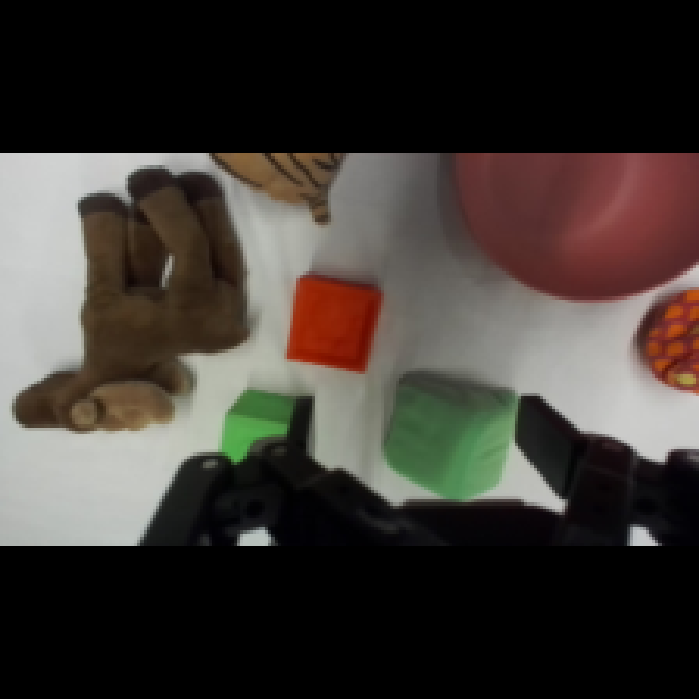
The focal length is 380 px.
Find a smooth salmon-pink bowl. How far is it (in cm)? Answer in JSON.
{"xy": [581, 219], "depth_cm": 27.4}
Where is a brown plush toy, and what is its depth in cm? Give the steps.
Position in the image: (148, 298)
Edge pixels: (87, 291), (241, 341)
Size in pixels = √((241 - 87)² + (341 - 291)²) = 162 px
Real size ≈ 10.5 cm
Depth = focal length · real size / size in pixels = 380 · 10.5 / 162 = 24.6 cm
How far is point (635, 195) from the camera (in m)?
0.26
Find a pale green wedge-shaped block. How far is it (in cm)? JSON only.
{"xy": [450, 435], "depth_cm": 27.6}
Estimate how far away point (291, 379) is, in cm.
31.3
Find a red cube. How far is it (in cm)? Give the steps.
Position in the image: (335, 322)
Edge pixels: (325, 366), (341, 280)
Size in pixels = √((341 - 325)² + (366 - 280)²) = 87 px
Real size ≈ 5.9 cm
Depth = focal length · real size / size in pixels = 380 · 5.9 / 87 = 25.8 cm
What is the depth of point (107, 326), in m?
0.25
